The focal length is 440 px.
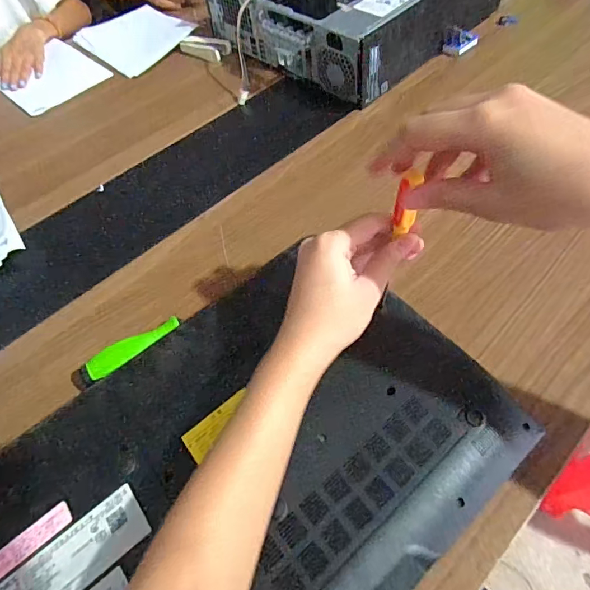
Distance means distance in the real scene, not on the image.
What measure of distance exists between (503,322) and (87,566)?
15.10 inches

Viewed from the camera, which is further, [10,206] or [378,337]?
[10,206]

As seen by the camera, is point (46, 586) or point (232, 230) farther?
point (232, 230)

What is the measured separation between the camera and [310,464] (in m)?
0.330

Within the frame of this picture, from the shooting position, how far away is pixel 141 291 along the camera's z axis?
1.553ft

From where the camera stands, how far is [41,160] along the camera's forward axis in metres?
0.617

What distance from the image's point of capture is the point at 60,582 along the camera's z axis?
1.014ft

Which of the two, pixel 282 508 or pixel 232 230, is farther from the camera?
pixel 232 230

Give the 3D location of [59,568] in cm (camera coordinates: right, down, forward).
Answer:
(-15.7, 18.1, 31.3)

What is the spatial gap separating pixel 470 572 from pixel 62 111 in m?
0.776

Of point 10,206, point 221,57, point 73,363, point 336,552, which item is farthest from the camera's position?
point 221,57

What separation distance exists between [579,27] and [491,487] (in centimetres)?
77.7

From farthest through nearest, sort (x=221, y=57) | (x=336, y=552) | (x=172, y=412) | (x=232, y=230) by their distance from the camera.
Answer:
(x=221, y=57) → (x=232, y=230) → (x=172, y=412) → (x=336, y=552)

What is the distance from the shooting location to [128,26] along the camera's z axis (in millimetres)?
808

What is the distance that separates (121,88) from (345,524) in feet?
2.330

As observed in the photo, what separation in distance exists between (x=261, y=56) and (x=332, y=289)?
557mm

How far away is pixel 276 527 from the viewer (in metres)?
0.312

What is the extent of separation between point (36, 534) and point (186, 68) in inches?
26.40

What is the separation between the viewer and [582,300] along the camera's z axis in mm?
419

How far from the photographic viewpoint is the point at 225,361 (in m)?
0.389

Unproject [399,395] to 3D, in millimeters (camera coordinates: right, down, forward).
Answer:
(81, 77, 350)

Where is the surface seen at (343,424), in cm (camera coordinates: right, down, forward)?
(3.7, 9.7, 34.3)

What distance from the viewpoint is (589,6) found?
72.6 cm
